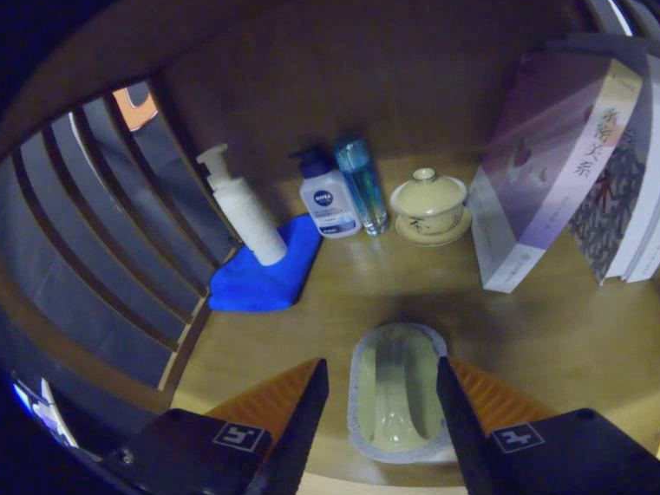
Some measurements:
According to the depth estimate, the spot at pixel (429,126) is 26 centimeters from the camera.
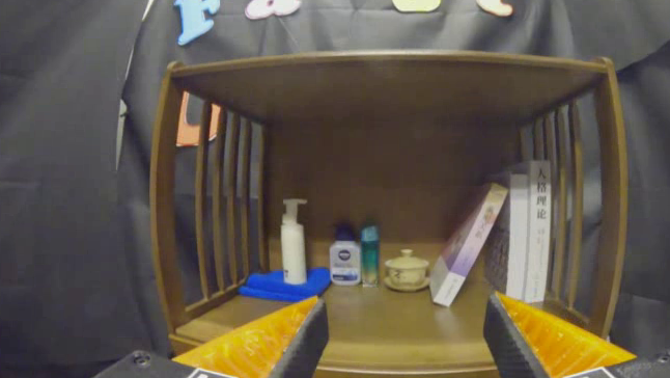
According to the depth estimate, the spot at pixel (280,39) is 106 centimeters from the camera.
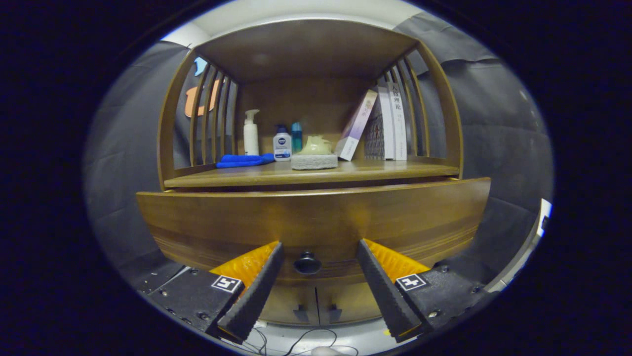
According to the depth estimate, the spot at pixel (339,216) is 14 centimeters from the camera.
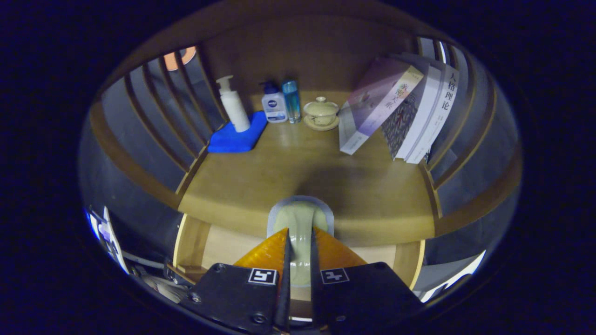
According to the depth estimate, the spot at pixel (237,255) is 28 centimeters from the camera.
